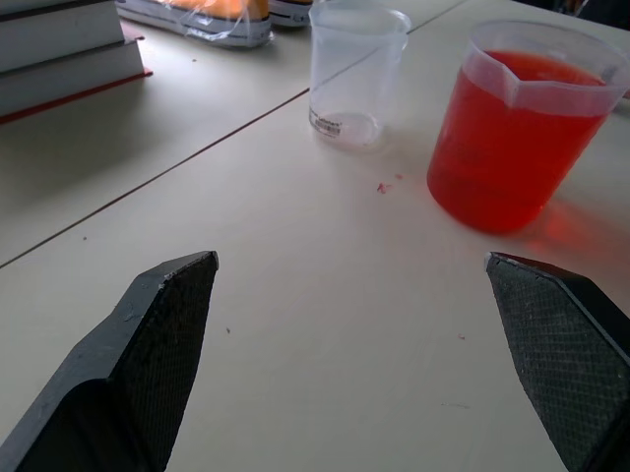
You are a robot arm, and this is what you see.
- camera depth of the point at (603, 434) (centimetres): 6
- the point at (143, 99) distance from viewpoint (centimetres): 35
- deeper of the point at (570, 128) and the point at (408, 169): point at (408, 169)
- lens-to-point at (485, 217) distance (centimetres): 25
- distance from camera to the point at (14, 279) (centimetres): 21
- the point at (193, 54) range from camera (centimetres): 42
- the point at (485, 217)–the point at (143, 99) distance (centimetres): 31
